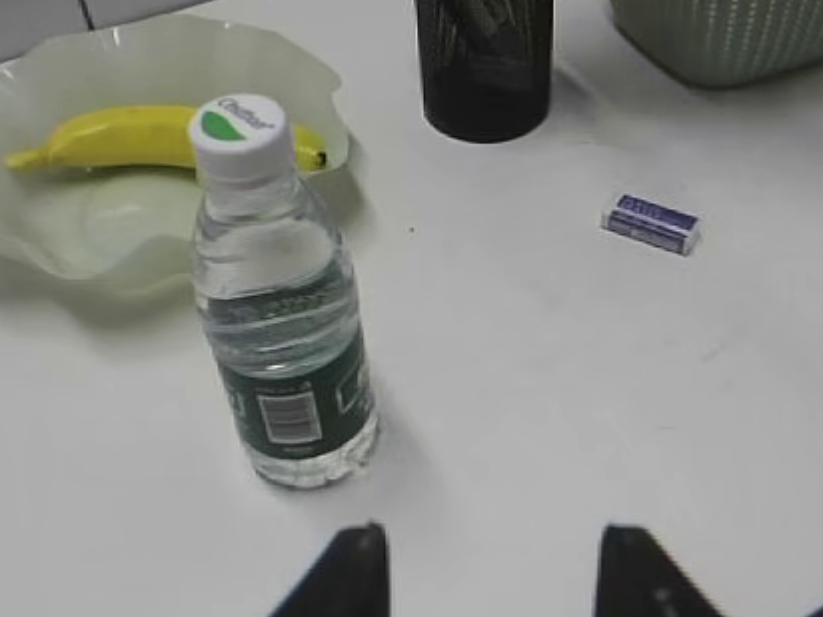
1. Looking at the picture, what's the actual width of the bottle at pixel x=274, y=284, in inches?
2.1 inches
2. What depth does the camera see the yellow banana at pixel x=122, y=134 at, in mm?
540 millimeters
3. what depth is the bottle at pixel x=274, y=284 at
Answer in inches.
12.9 inches
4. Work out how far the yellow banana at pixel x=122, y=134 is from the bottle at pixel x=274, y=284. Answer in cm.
26.2 centimeters
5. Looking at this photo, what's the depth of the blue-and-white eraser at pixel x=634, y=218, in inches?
20.2 inches
